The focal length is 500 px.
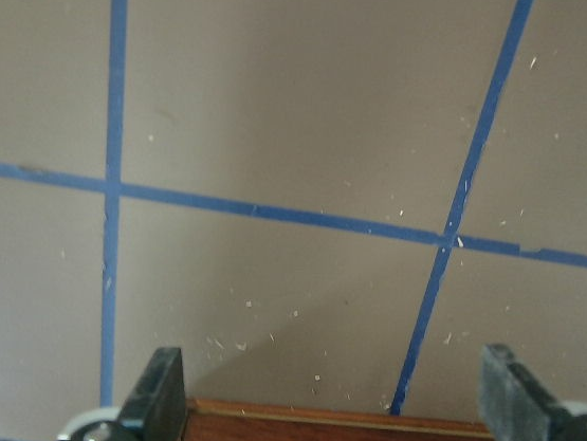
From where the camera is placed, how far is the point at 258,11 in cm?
30.2

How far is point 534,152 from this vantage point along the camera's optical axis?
1.102ft

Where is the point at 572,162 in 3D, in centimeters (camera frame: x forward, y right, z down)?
(33.8, 19.1, -4.0)

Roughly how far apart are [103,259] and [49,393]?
13.4 cm

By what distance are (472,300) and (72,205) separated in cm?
30.0

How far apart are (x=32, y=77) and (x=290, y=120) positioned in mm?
165

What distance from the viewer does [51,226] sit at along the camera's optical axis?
349mm

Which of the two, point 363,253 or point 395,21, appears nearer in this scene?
point 395,21

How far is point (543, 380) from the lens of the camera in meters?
0.404

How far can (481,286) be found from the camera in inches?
14.63

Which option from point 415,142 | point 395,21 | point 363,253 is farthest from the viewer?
point 363,253

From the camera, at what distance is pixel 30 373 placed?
393mm

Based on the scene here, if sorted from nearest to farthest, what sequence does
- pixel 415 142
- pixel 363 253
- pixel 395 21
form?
pixel 395 21 → pixel 415 142 → pixel 363 253

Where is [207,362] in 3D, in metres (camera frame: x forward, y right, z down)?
(0.391, -0.068, 0.113)

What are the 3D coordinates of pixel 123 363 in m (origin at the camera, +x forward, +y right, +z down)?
(0.390, -0.135, 0.113)

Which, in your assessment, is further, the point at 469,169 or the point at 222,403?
the point at 222,403

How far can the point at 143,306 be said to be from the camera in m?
0.373

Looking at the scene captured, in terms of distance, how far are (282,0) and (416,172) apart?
140 millimetres

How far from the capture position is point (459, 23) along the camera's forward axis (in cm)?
30.6

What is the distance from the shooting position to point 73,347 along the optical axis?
15.16 inches

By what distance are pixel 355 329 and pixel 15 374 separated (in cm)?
27.4

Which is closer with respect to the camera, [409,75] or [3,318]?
[409,75]

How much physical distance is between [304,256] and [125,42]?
0.184 meters
